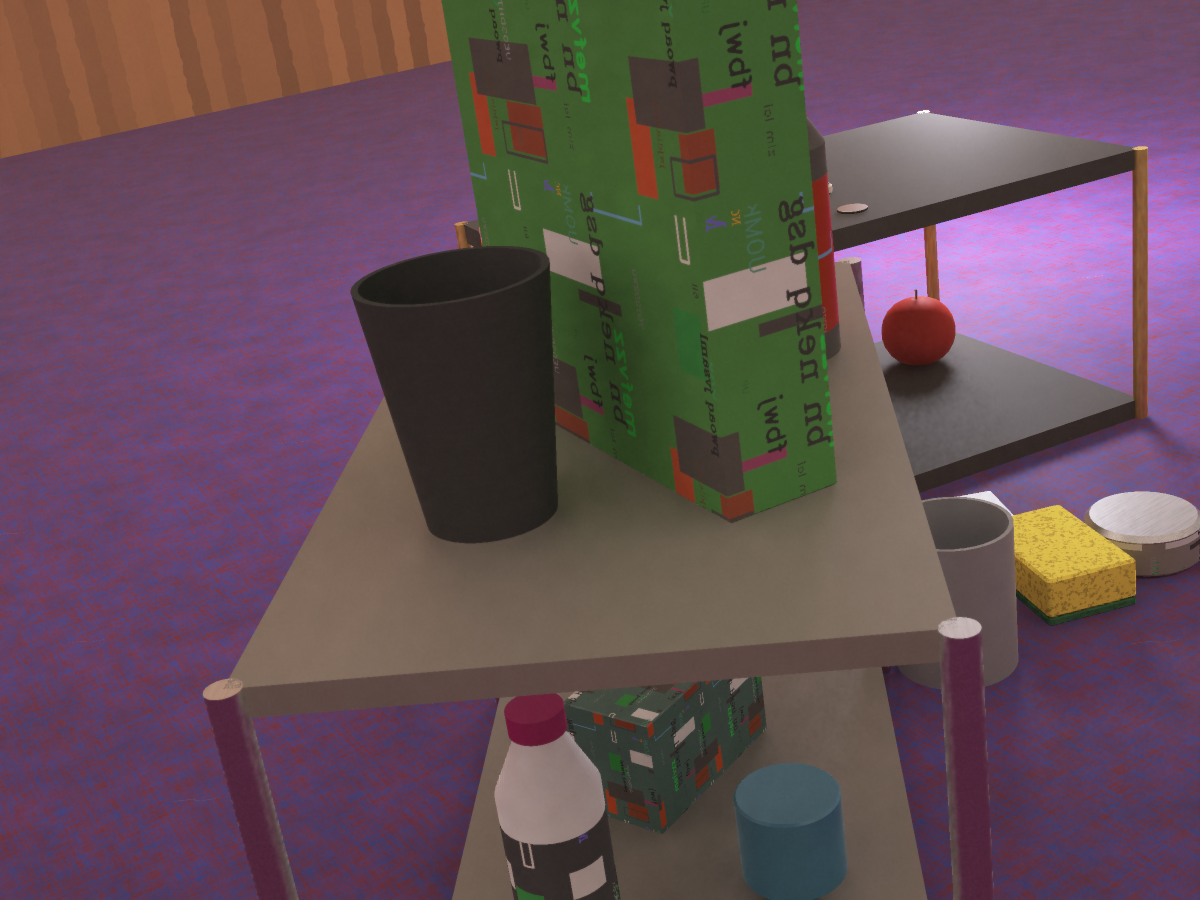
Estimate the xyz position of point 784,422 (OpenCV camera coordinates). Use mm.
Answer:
(76, -11, 629)

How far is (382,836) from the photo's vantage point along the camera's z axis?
0.96m

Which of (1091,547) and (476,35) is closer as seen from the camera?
(476,35)

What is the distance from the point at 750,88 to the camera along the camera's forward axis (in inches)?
22.72

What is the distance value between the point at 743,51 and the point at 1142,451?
2.899 feet

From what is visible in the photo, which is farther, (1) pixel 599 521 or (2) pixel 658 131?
(1) pixel 599 521

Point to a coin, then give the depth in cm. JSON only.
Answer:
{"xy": [852, 208], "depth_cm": 124.7}

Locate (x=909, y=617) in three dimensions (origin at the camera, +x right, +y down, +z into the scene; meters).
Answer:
(0.109, 0.059, 0.541)

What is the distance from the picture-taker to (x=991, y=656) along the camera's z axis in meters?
1.02

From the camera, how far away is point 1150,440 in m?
1.35

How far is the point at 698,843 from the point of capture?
89.4 cm

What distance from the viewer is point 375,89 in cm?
399.3

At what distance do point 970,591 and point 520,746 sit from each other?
0.37 meters

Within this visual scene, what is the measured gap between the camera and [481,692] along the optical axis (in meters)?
0.55

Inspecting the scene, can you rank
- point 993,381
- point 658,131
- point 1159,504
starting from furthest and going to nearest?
point 993,381 → point 1159,504 → point 658,131

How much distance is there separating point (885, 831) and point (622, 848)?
0.15 metres

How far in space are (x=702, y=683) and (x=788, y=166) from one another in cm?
41.0

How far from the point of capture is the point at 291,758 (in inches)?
41.82

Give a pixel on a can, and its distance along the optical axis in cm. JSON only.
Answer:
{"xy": [1150, 530], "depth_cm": 112.6}
